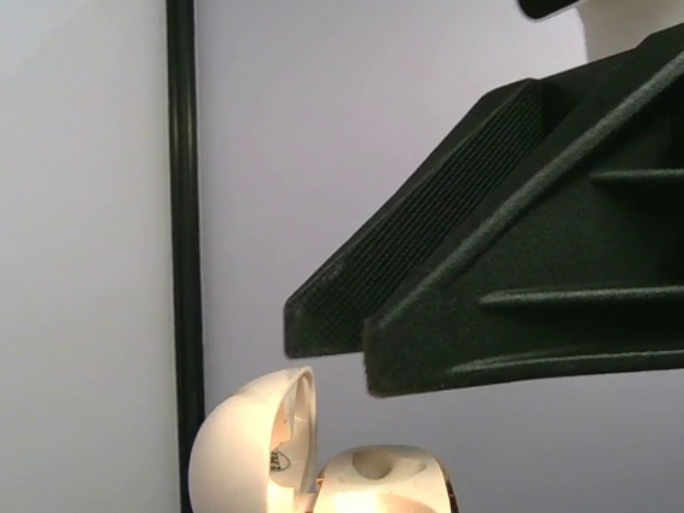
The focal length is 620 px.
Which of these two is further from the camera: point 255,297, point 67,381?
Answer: Point 255,297.
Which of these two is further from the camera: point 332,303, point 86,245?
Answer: Point 86,245.
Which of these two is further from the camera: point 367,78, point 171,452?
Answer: Point 171,452.
